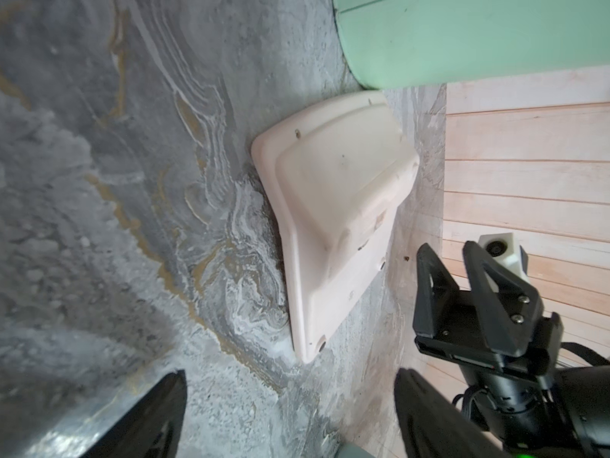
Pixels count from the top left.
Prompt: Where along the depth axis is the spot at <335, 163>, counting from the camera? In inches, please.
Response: roughly 4.8in

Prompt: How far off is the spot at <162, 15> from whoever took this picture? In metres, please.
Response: roughly 0.074m

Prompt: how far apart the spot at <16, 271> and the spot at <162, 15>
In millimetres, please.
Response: roughly 76mm

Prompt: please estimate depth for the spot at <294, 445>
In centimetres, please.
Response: roughly 20.2cm

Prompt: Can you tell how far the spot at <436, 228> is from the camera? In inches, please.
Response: roughly 17.2in

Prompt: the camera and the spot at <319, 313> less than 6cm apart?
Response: nope

